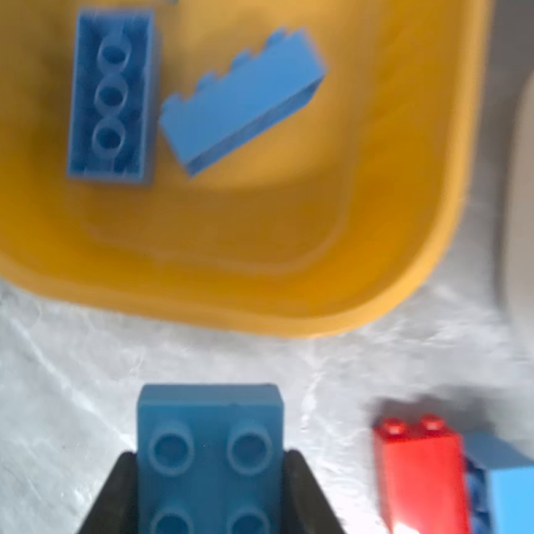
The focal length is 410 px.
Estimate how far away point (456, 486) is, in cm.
16.5
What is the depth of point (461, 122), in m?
0.119
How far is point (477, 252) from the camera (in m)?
0.184
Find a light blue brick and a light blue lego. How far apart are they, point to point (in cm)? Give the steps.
Light blue brick: pixel (116, 48), depth ≈ 16.9 cm
Light blue lego: pixel (239, 104), depth ≈ 15.7 cm
Difference in the image plane ≈ 5.6 cm
Depth difference = 16.9 - 15.7 = 1.2 cm
Total distance = √(difference in the image plane² + depth difference²) = √(5.6² + 1.2²) = 5.7 cm
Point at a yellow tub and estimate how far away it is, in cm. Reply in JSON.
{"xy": [284, 245], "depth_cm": 18.4}
